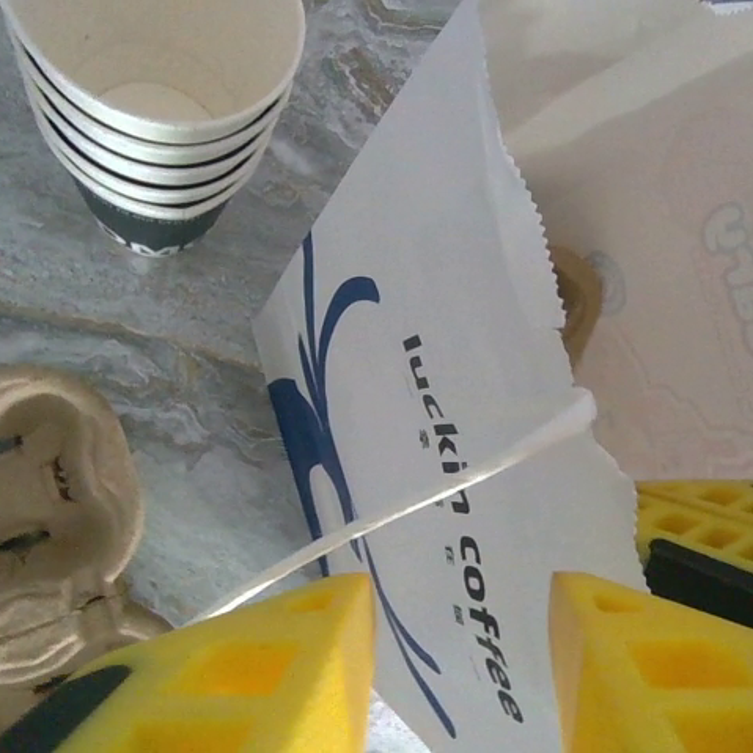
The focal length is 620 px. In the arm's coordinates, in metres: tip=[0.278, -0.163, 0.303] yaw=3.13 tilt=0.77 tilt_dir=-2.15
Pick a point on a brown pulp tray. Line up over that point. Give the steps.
Brown pulp tray: at (41, 497)
Spot straight below the gripper: (226, 521)
Gap right in the picture ≈ -0.087 m
Gap up in the picture ≈ 0.014 m
Picture right, in the arm's axes = (cos(yaw), sin(yaw)) = (cos(3.13), sin(3.13)) = (-1.000, 0.012)
Picture up, in the arm's axes = (-sin(yaw), cos(yaw)) = (-0.012, -1.000)
Move = gap right × picture right + gap up × picture up = -0.087 × (-1.000, 0.012) + 0.014 × (-0.012, -1.000) = (0.087, -0.015) m
New position = tip + move = (0.278, -0.163) + (0.087, -0.015) = (0.365, -0.178) m
Distance to move = √(0.087² + (-0.015)²) = 0.088 m
Lined up before moving (within 0.02 m)? 0.088 ≥ 0.02, so no
